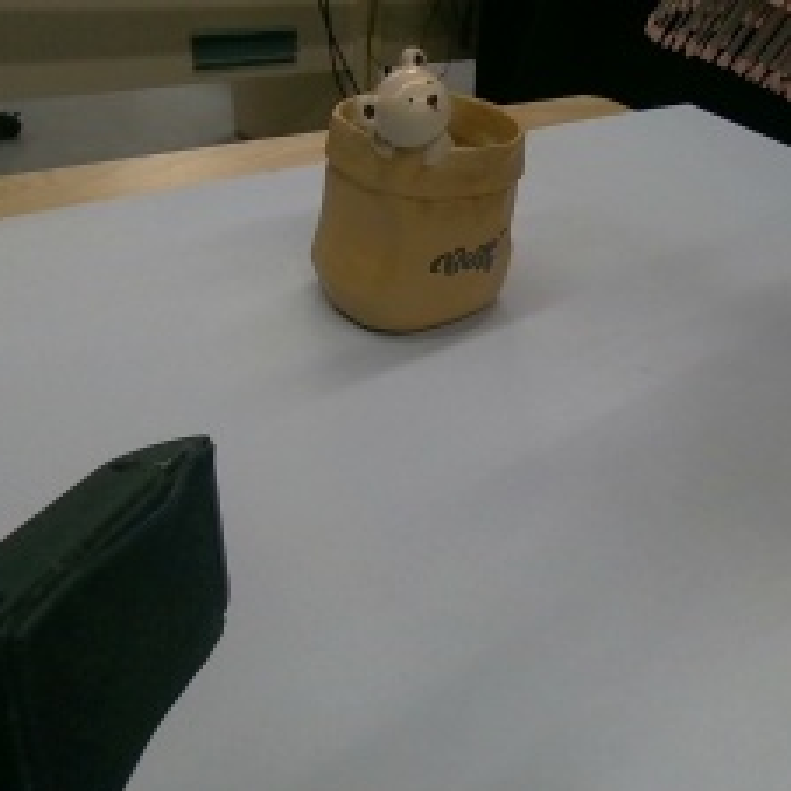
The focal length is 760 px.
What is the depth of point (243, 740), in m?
0.176
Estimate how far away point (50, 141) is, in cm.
182.4
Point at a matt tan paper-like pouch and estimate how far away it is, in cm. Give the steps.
Location: (418, 218)
Edges: (401, 330), (436, 74)
Apparent size = √((436 − 401)² + (330 − 74)²) = 258 px
True size ≈ 9.7 cm
Depth = focal length × true size / apparent size = 760 × 9.7 / 258 = 28.6 cm
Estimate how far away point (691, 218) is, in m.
0.457
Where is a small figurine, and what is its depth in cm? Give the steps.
Location: (404, 110)
Edges: (386, 78), (436, 158)
Apparent size = √((436 − 386)² + (158 − 78)²) = 94 px
True size ≈ 3.1 cm
Depth = focal length × true size / apparent size = 760 × 3.1 / 94 = 25.1 cm
